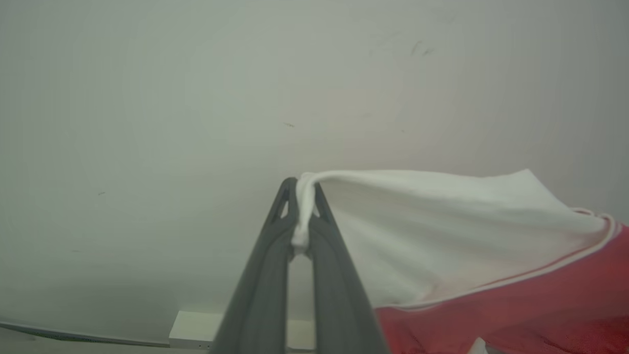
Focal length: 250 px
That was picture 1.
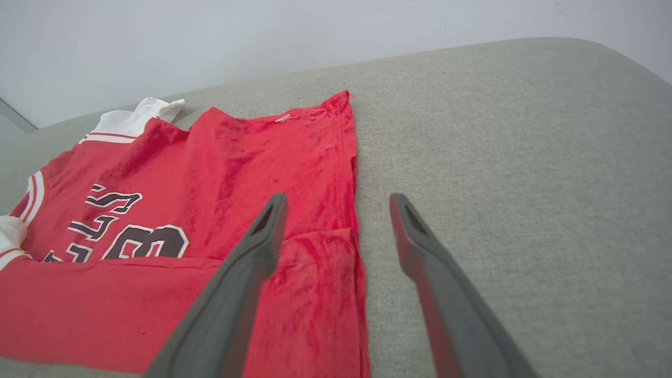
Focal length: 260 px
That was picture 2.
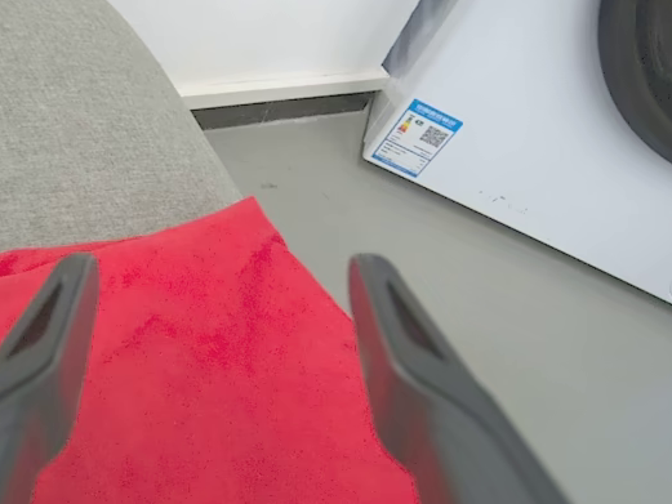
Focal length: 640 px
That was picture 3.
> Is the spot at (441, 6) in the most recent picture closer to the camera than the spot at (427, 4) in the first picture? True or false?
False.
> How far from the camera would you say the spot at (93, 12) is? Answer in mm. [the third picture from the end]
216
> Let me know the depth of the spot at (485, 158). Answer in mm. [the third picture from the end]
283
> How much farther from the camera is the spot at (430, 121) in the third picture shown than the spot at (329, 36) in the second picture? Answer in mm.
305
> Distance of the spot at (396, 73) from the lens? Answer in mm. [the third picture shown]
844
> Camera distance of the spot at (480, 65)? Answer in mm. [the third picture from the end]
235
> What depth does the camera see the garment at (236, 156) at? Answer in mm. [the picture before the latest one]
247
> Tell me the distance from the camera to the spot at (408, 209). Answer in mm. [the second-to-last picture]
94
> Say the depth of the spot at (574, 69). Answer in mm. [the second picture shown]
276
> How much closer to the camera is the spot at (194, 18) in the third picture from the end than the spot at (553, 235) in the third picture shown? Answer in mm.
713
